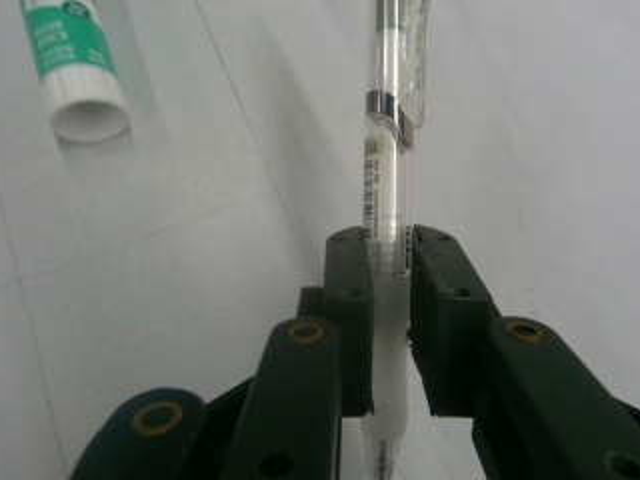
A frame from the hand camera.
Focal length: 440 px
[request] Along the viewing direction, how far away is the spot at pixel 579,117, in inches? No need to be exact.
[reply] ~7 inches
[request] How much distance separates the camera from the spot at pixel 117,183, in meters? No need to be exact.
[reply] ~0.17 meters
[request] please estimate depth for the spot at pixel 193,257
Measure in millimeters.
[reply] ~159 millimeters
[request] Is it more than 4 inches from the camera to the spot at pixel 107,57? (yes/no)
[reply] yes
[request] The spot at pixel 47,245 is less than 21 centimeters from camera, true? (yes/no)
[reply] yes
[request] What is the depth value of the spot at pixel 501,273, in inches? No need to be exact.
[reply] ~6 inches
